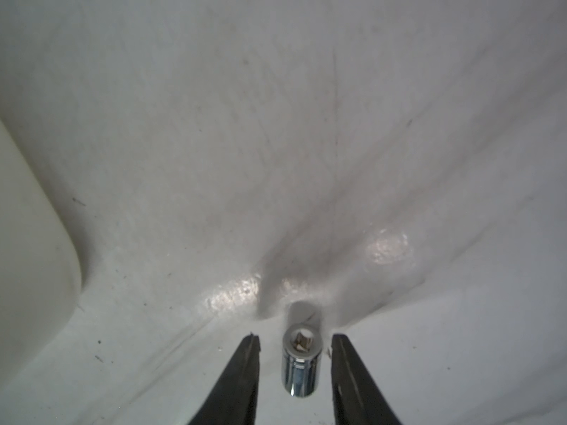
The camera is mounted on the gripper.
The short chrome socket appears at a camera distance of nine centimetres.
